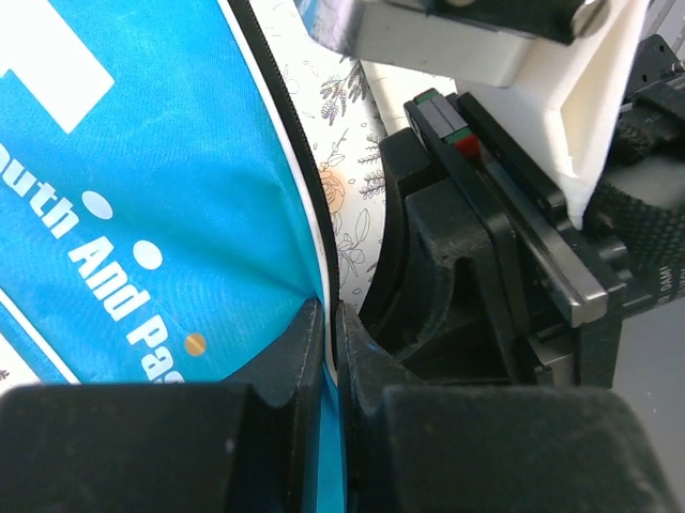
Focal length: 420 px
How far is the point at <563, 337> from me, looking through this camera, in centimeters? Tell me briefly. The point at <563, 337> appears at a camera distance of 11.7 cm.
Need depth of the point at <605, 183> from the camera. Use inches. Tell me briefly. The point at <605, 183> is at a depth of 4.1 in.
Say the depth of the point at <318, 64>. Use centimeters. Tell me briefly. Relative to the camera, the point at <318, 64> sits at a depth of 25.0 cm.
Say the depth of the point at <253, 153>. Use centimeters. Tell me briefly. The point at <253, 153> appears at a camera distance of 14.1 cm.
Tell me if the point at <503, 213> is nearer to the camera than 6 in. yes
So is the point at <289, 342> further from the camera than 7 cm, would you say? yes
